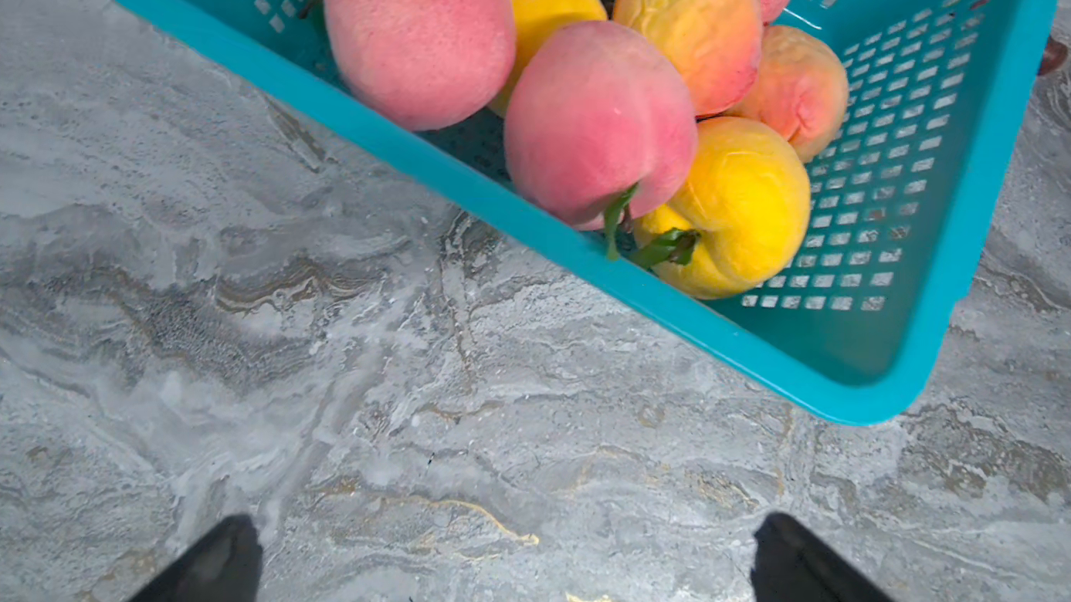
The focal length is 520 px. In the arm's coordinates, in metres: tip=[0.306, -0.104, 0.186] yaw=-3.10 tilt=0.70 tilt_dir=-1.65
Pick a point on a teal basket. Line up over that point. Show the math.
Teal basket: at (920, 337)
Where the gripper would land: (479, 439)
Gap right in the image ≈ 0.155 m
Gap up in the image ≈ 0.041 m
Image right, in the arm's axes = (cos(yaw), sin(yaw)) = (cos(-3.10), sin(-3.10)) = (-0.999, -0.042)
Image up, in the arm's axes = (-sin(yaw), cos(yaw)) = (0.042, -0.999)
Move = gap right * image right + gap up * image up = 0.155 * (-0.999, -0.042) + 0.041 * (0.042, -0.999) = (-0.153, -0.047) m
Target = tip + move = (0.306, -0.104) + (-0.153, -0.047) = (0.153, -0.151) m
Distance to move = sqrt((-0.153)^2 + (-0.047)^2) = 0.160 m
Lined up before moving (within 0.02 m)? 0.160 >= 0.02, so no
